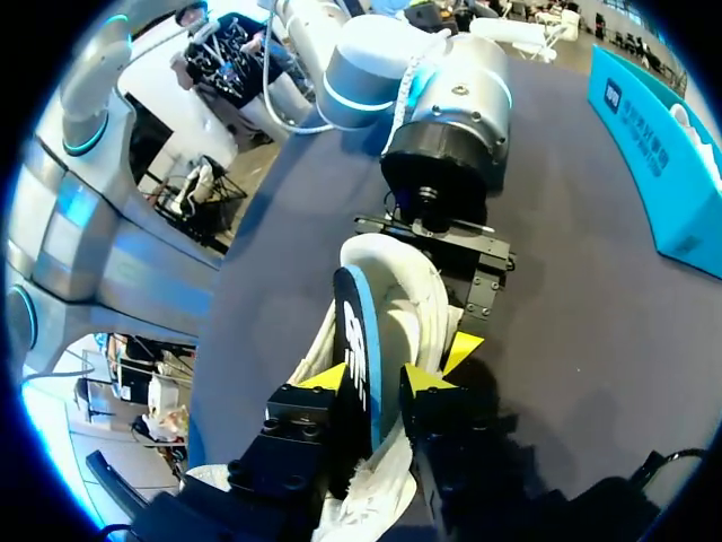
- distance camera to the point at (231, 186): 72.0 in.
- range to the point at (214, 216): 71.9 in.
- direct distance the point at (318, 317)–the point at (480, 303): 6.5 in.
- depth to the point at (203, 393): 10.7 in.
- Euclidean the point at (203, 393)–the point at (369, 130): 20.3 in.
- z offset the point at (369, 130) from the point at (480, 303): 7.2 in.
